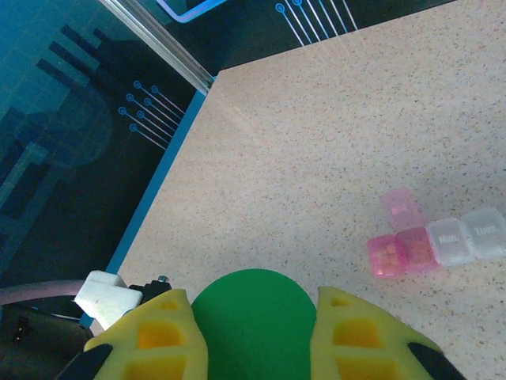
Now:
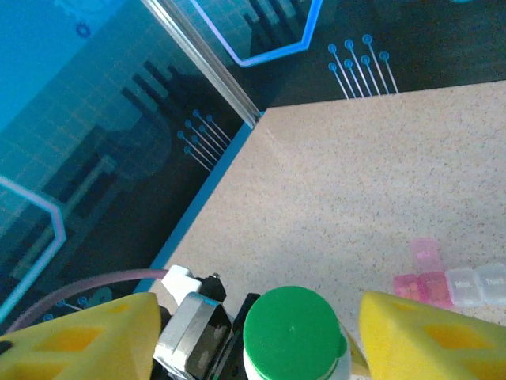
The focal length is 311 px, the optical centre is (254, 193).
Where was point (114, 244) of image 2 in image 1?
[61, 243]
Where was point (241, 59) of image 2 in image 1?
[178, 14]
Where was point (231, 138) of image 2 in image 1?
[184, 110]
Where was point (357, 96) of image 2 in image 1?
[313, 40]
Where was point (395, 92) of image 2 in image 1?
[354, 29]
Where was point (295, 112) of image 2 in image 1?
[248, 70]
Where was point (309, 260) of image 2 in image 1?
[273, 233]
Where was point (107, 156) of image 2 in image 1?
[34, 144]
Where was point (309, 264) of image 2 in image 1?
[273, 237]
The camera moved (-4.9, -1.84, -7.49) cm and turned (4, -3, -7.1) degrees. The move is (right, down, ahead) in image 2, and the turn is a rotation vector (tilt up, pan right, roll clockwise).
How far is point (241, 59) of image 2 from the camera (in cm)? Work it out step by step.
Match in image 1: (178, 14)
Lens distortion: small
With the camera's turn undone = (178, 14) rotated by (-4, 3, 7.1) degrees = (218, 37)
Parallax in x = 218 − 241 = -23 px
Pixels from centre = 218 − 254 = -36 px
Depth = (focal length × move right − pixels from centre × move ahead) / parallax = (311 × (-4.9) − (-36) × (-7.49)) / (-23) = (-1523.9 − 269.64) / (-23) = -1793.54 / (-23) = 78.0 cm
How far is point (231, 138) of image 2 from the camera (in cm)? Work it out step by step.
Match in image 1: (184, 110)
Lens distortion: small
With the camera's turn undone = (184, 110) rotated by (-4, 3, 7.1) degrees = (211, 127)
Parallax in x = 211 − 231 = -20 px
Pixels from centre = 211 − 254 = -43 px
Depth = (focal length × move right − pixels from centre × move ahead) / parallax = (311 × (-4.9) − (-43) × (-7.49)) / (-20) = (-1523.9 − 322.07) / (-20) = -1845.97 / (-20) = 92.3 cm
